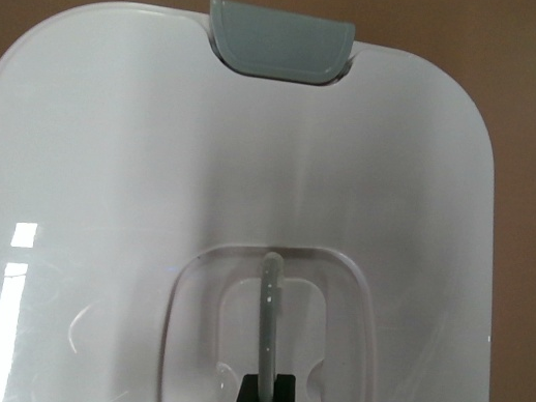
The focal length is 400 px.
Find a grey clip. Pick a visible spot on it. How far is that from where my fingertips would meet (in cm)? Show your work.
Where the fingertips would meet: at (267, 399), depth ≈ 16.4 cm
Grey clip: at (281, 41), depth ≈ 19.4 cm
Ahead = object depth - fingertip depth = 19.4 - 16.4 = 3.0 cm
Right of the fingertips ≈ 0.5 cm
Down from the fingertips ≈ -16.2 cm
Distance = √(ahead² + right² + down²) = √(3.0² + 0.5² + (-16.2)²) = 16.5 cm
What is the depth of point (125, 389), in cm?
18.7
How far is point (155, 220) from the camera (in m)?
0.196
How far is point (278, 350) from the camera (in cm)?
20.9
